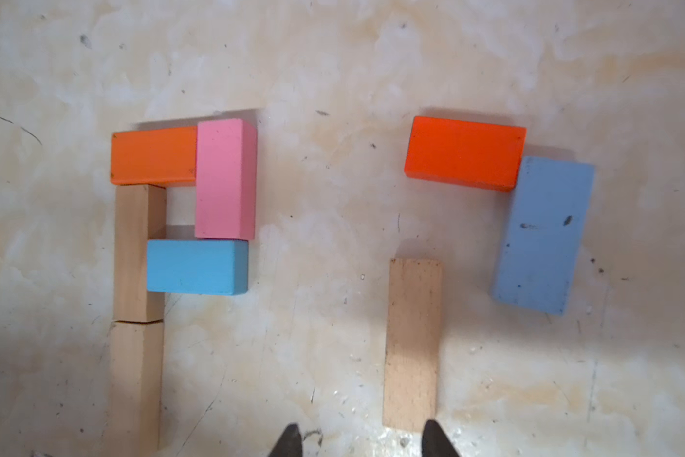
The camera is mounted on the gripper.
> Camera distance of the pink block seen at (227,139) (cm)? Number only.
17.7
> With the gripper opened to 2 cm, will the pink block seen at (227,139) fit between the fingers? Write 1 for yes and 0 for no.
0
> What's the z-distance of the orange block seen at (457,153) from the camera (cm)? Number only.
15.1
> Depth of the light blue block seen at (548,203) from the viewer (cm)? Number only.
14.0
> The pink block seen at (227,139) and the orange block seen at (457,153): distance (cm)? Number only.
12.0
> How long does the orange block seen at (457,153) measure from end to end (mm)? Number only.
50
